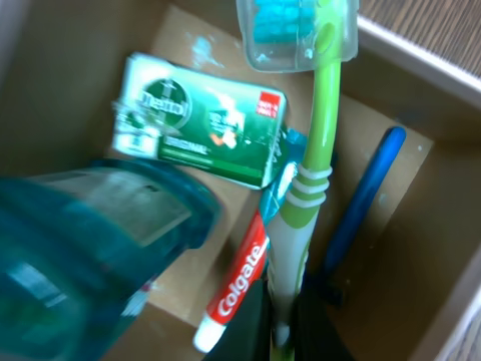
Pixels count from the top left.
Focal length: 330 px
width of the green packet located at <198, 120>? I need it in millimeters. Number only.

49

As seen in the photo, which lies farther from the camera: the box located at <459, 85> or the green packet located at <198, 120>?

green packet

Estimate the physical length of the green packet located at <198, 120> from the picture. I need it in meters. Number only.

0.089

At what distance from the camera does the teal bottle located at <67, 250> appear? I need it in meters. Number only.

0.091

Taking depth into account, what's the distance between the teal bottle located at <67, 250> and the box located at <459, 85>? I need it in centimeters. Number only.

12.4

